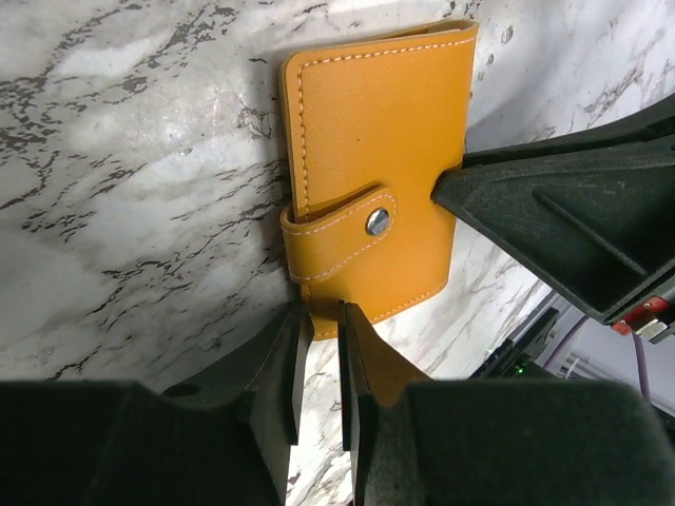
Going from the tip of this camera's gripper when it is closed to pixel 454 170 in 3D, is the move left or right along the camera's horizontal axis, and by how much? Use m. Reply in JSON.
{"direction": "right", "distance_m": 0.050}

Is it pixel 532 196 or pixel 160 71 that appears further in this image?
pixel 532 196

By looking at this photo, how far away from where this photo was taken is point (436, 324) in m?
0.254

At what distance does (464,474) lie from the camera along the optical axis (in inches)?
1.16

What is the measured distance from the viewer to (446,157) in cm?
15.1

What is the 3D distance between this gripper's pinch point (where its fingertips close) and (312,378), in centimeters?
4.9

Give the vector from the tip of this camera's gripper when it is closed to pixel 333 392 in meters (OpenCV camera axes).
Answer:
(0.003, 0.047, 0.054)

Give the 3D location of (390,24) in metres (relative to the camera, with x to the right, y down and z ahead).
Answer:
(0.015, -0.071, 0.124)

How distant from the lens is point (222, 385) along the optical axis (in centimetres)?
7.5

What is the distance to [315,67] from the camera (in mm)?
103

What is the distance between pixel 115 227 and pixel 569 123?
0.878 feet

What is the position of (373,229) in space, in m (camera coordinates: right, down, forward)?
(0.011, -0.009, 0.135)

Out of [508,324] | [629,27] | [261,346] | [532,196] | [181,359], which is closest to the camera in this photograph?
[261,346]

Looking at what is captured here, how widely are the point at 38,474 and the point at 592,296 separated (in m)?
0.179

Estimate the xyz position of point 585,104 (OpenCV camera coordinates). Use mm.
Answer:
(159, -100, 266)

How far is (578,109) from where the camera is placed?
0.852 feet

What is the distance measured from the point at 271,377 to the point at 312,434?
13.3 cm

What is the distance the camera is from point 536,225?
0.157 meters

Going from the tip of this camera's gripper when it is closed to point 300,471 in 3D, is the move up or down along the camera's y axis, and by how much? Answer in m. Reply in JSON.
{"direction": "down", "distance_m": 0.093}

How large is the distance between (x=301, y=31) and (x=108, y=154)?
5.6cm

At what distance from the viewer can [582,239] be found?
15.7 cm

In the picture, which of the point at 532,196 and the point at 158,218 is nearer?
the point at 158,218

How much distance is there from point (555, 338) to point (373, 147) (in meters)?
0.497

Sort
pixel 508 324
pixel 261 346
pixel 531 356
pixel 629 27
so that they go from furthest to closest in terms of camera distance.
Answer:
pixel 531 356 → pixel 508 324 → pixel 629 27 → pixel 261 346

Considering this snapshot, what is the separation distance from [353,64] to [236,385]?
0.084 m

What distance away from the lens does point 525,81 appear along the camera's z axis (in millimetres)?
198

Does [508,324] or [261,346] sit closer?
[261,346]
